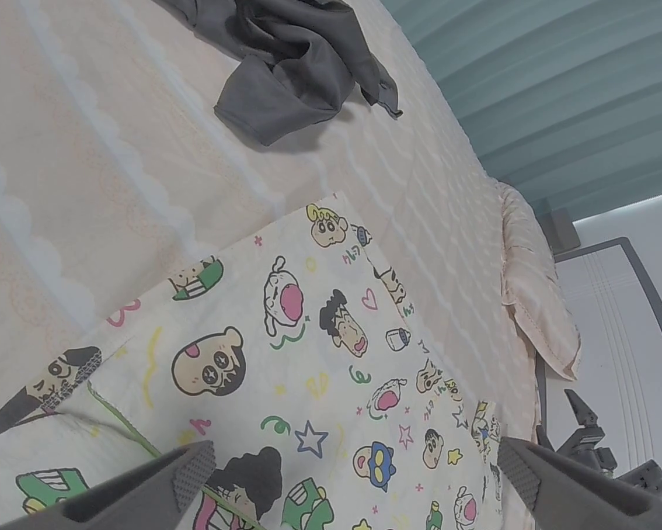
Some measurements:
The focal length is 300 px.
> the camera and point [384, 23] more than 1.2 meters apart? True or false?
False
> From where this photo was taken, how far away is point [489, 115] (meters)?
Approx. 1.199 meters
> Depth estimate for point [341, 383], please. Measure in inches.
Approx. 9.0 inches
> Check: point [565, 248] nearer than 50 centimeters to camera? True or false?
False
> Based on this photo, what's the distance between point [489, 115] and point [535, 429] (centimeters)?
Approx. 127.2 centimeters
